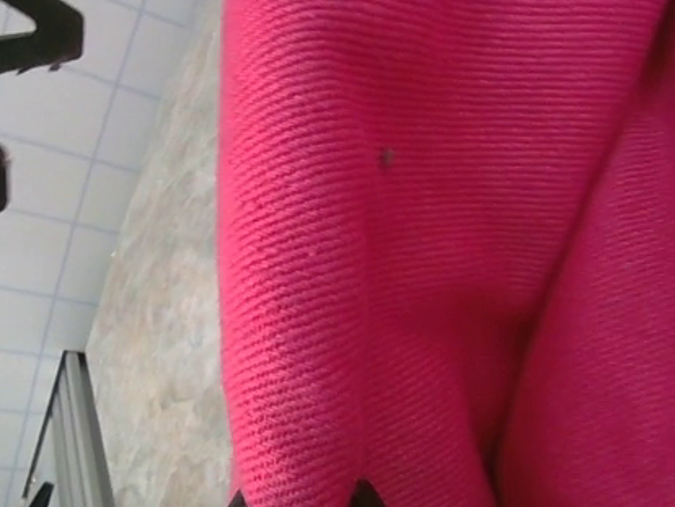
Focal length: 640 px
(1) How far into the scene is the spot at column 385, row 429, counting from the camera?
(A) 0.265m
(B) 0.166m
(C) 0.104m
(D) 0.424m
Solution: C
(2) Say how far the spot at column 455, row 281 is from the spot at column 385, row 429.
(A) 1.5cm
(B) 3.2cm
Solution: B
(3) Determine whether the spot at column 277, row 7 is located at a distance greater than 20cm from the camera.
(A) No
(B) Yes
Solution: A
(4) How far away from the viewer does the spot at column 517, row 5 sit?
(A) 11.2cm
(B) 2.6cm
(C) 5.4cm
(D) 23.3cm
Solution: A
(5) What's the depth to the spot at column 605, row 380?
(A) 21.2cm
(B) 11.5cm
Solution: B
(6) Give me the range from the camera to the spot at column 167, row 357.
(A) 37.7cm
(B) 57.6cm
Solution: A
